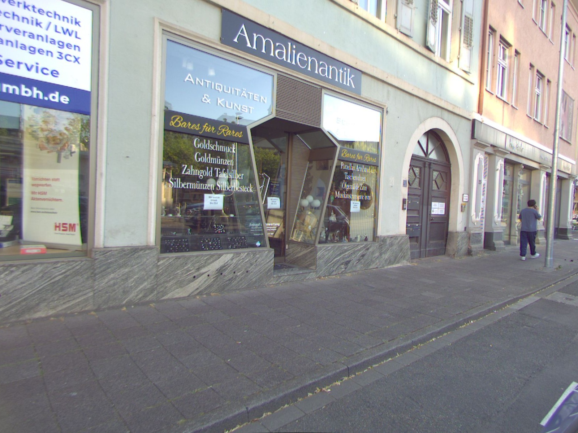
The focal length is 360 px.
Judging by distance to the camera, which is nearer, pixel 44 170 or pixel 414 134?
pixel 44 170

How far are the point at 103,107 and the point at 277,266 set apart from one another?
362 cm

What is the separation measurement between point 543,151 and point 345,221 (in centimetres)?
1097

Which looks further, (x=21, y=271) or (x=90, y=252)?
(x=90, y=252)

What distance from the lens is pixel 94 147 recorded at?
4115 millimetres

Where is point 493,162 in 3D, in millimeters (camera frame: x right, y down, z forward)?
(6628, -1694, 11449)

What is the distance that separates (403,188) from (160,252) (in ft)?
18.4

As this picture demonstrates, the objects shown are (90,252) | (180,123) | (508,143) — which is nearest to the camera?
(90,252)

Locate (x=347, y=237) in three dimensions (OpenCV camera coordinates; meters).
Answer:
(1.18, 0.40, 7.15)

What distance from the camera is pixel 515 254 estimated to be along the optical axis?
10.3 m

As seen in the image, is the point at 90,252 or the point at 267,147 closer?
the point at 90,252

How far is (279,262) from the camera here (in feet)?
22.2

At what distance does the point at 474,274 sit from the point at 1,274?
7.57 meters

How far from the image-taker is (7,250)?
3.94 metres

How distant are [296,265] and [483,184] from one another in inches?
282

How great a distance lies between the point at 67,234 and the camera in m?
4.23

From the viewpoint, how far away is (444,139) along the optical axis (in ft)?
31.7

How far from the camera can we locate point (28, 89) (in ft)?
12.1

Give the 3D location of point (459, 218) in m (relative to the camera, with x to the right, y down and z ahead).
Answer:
(4.81, 0.05, 9.96)

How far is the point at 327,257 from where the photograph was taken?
6.44 metres

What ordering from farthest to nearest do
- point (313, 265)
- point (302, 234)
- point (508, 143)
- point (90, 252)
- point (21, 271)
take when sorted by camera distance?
1. point (508, 143)
2. point (302, 234)
3. point (313, 265)
4. point (90, 252)
5. point (21, 271)

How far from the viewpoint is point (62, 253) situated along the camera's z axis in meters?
3.98

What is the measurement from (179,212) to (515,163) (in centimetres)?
1285
